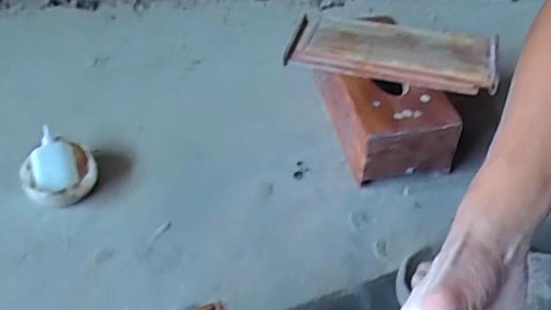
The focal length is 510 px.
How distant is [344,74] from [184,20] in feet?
1.391

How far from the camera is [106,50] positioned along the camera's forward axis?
884 mm

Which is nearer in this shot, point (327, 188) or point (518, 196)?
point (518, 196)

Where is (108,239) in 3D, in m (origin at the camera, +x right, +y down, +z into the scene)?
(-0.201, 0.101, 0.614)

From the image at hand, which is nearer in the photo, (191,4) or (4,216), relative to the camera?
(4,216)

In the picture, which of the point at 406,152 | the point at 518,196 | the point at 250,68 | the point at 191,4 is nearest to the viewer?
the point at 518,196

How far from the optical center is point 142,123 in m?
0.765

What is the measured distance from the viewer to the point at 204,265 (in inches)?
23.18

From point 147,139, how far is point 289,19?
15.70 inches

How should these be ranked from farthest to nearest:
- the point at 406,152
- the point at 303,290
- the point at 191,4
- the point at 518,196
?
the point at 191,4 → the point at 406,152 → the point at 303,290 → the point at 518,196

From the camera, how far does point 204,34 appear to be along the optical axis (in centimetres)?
93.0

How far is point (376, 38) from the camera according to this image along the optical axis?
704 mm

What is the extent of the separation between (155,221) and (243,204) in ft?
0.368

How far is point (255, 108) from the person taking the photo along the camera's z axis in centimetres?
74.0

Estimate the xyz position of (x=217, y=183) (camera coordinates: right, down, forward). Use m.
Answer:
(-0.077, 0.037, 0.679)

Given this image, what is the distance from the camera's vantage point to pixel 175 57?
893mm

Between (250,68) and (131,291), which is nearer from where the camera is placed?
(131,291)

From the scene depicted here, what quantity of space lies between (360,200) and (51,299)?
0.378 metres

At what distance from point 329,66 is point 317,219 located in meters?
0.208

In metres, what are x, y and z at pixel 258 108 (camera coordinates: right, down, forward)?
(-0.025, -0.068, 0.739)

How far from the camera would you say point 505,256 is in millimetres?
339

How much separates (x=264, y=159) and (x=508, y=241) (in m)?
0.394

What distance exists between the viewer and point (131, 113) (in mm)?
793
